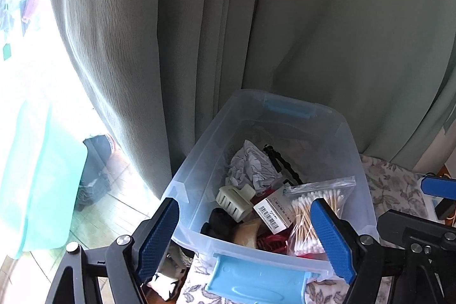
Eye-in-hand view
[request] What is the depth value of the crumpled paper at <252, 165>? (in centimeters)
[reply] 28.1 cm
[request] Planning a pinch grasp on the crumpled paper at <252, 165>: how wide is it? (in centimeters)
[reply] 7.4 cm
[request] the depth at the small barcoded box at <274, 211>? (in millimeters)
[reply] 211 mm
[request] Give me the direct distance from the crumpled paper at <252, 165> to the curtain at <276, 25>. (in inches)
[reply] 9.4 in
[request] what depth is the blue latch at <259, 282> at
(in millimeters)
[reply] 132 mm
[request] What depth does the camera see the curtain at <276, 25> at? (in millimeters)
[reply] 286 mm
